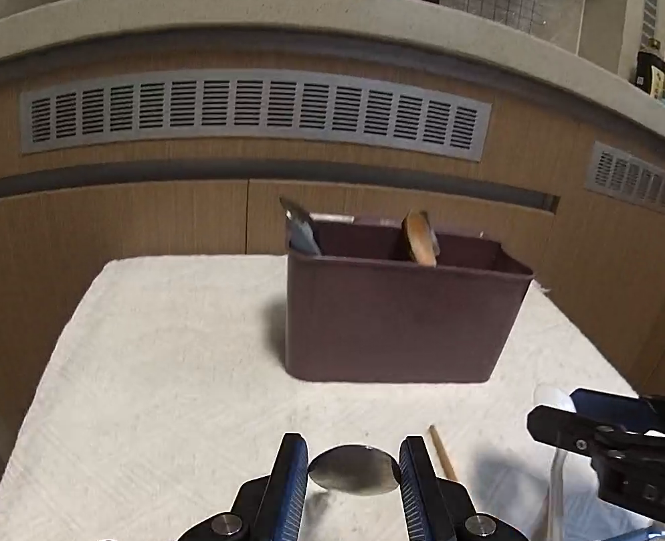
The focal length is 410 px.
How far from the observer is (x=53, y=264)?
47.2 cm

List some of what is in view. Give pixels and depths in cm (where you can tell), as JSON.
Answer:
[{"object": "dark maroon utensil bin", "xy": [390, 319], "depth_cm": 29.0}, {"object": "metal spoon", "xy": [352, 470]}, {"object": "wooden chopstick", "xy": [443, 452], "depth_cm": 25.1}]

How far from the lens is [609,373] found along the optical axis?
358 mm

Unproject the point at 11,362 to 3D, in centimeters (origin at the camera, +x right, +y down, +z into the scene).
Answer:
(-53.5, 12.5, 51.8)

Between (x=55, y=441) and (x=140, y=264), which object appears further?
(x=140, y=264)

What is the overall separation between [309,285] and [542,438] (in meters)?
0.172

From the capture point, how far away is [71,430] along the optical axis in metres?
0.230

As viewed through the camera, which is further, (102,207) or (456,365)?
(102,207)

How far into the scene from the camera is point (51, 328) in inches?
20.02

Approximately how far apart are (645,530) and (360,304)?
27.1 cm

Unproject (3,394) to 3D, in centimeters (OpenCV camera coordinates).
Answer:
(-59.4, 18.8, 53.8)

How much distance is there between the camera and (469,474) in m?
0.239

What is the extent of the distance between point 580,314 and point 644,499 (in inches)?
26.15

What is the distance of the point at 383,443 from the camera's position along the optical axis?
0.259m

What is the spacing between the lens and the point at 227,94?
43.1 centimetres

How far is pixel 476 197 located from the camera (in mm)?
545

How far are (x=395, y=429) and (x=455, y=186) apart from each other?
0.367 m

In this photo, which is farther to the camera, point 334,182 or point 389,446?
point 334,182
